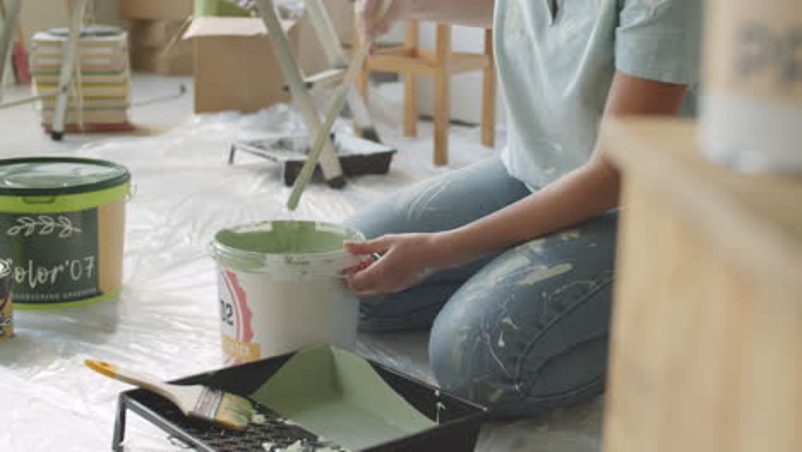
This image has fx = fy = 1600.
Camera-to-paintbrush at pixel (187,398) range?

The paintbrush at pixel (187,398) sits about 2.21 meters away.

Please identify which of the white paint bucket at pixel (283,288) and the cardboard box at pixel (242,64) is nearest the camera.

Going with the white paint bucket.

Depth reading at the paint-splattered jeans at pixel (502,298)?

The paint-splattered jeans at pixel (502,298) sit about 2.28 meters away.

distance from camera to the bucket rim at pixel (278,257)?

Maybe 2.35 meters.

